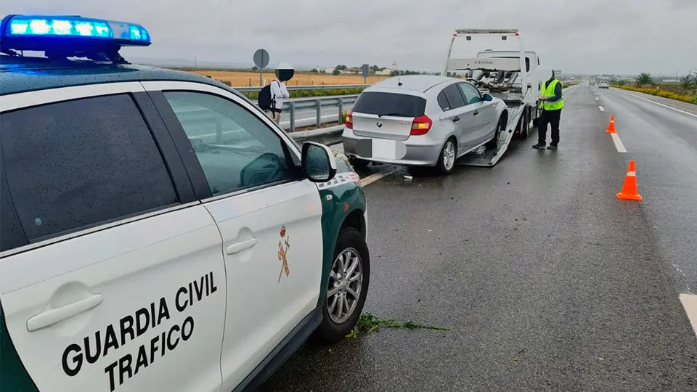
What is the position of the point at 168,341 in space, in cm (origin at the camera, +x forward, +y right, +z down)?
(201, -64, 51)

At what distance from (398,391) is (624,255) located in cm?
351

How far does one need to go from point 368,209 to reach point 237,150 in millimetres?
4327

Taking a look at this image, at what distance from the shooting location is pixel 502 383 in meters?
3.34

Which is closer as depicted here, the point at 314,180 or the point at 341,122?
the point at 314,180

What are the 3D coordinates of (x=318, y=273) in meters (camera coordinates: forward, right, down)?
(3.23, -0.17, 0.44)

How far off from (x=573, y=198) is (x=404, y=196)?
246cm

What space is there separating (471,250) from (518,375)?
2430mm

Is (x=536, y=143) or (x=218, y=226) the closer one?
(x=218, y=226)

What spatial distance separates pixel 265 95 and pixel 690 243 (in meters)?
8.04

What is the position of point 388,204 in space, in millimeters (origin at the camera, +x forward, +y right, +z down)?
(7750, 550, 114)

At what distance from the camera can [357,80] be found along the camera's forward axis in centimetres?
3566

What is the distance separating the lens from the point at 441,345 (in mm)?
3791

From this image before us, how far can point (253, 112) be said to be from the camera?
296 centimetres

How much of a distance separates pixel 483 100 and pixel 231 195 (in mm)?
9474

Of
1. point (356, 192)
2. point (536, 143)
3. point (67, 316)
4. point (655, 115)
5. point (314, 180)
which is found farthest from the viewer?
point (655, 115)

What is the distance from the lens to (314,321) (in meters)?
3.31

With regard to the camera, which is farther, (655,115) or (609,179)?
(655,115)

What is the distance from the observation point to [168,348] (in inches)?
79.3

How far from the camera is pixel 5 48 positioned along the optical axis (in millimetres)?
2174

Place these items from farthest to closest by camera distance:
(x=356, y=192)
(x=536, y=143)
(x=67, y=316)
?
1. (x=536, y=143)
2. (x=356, y=192)
3. (x=67, y=316)

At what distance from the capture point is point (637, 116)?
2506 centimetres

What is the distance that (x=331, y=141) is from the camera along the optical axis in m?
12.5
